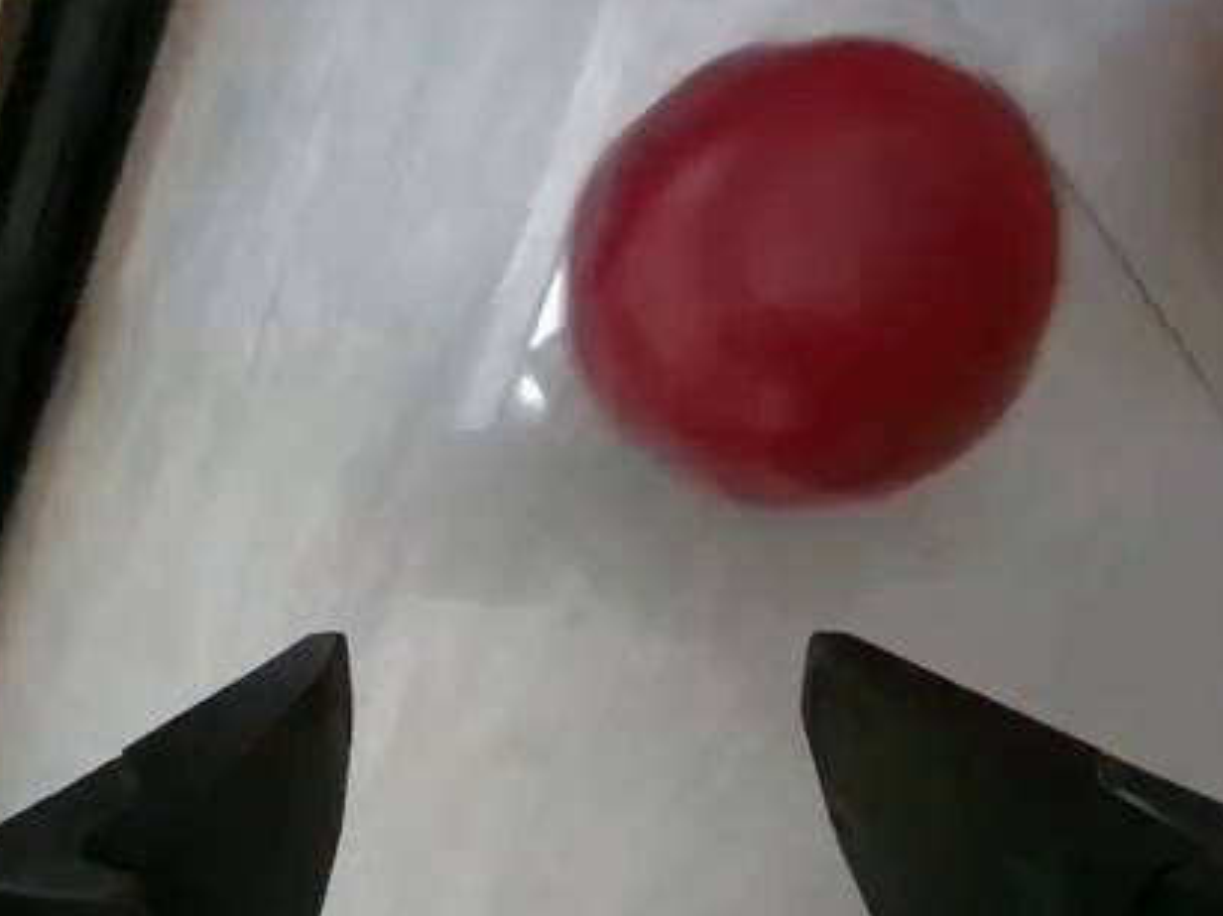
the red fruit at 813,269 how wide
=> 6.5 centimeters
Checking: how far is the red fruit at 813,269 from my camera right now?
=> 12.1 centimeters
